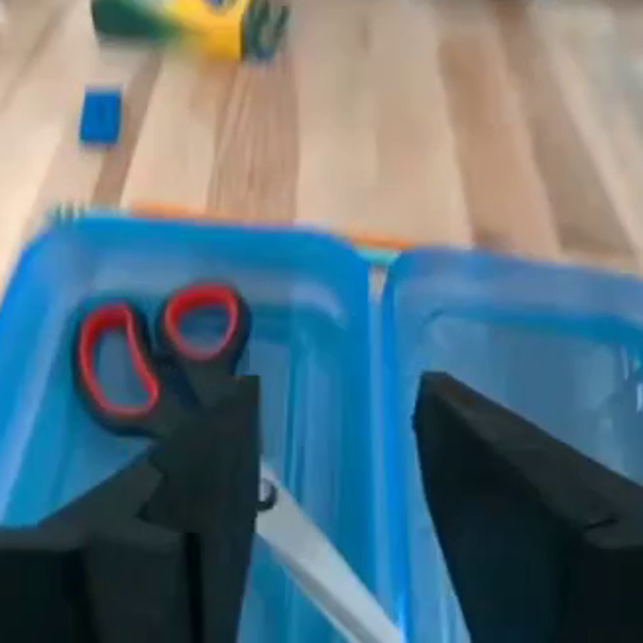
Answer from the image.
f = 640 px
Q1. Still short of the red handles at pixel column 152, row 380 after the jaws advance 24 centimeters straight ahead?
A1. No.

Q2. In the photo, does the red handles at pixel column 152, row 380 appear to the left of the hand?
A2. Yes.

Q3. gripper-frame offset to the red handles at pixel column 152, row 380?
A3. Left: 6.1 centimeters, down: 6.2 centimeters, forward: 12.0 centimeters.

